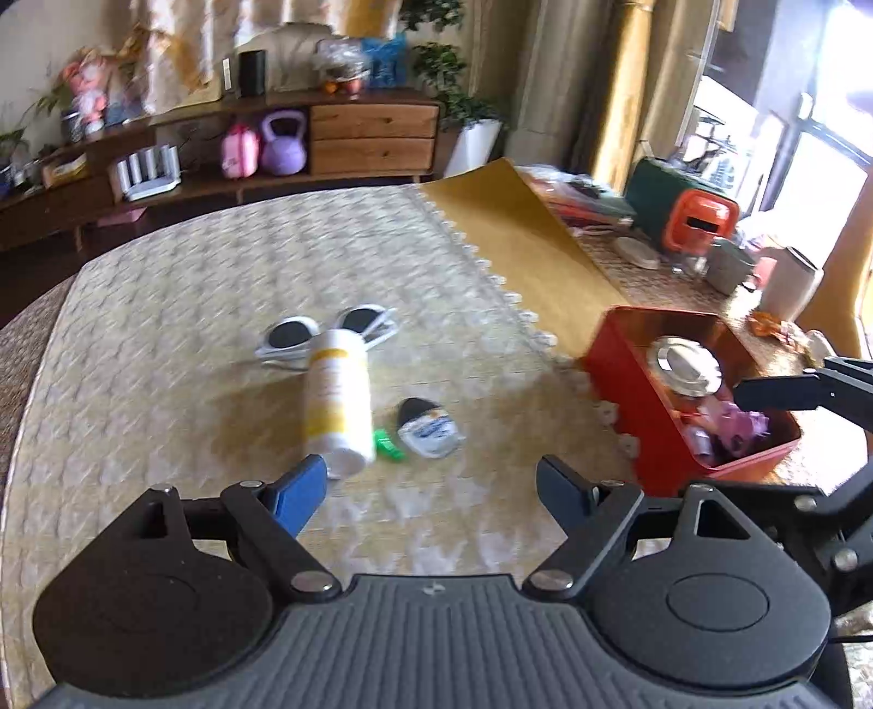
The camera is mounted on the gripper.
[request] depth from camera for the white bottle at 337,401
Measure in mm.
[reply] 261 millimeters from the camera.
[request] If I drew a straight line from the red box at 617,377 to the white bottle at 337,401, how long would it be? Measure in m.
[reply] Approximately 0.229 meters.
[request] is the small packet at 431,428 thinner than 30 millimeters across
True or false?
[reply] false
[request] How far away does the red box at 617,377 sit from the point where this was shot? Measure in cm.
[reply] Around 32.5 centimeters.
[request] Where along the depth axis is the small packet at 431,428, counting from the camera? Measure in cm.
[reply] Roughly 28.9 centimeters from the viewpoint.
